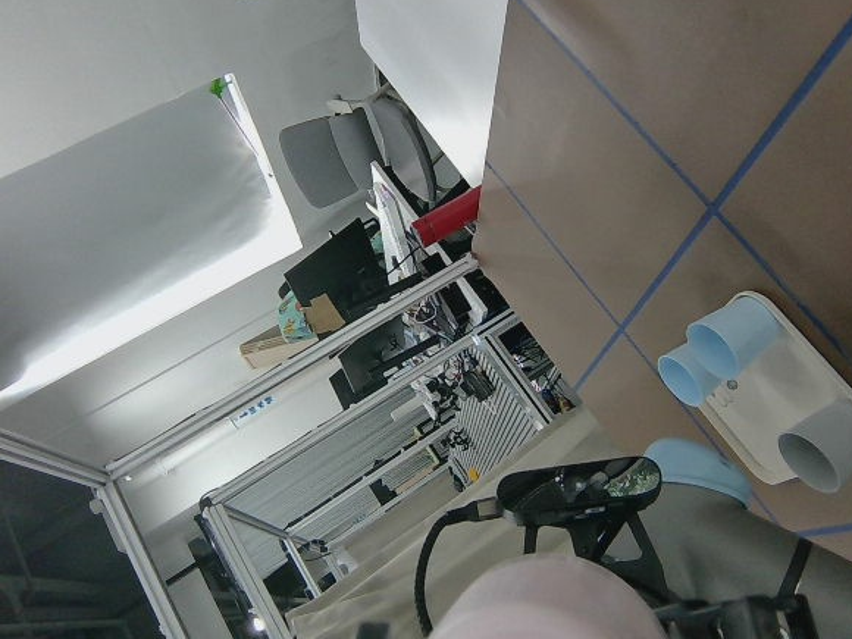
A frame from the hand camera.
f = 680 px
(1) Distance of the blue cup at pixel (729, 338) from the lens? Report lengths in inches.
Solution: about 29.4 inches
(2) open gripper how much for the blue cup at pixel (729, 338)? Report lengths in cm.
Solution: about 6.8 centimetres
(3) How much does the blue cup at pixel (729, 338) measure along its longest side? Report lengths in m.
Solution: about 0.097 metres
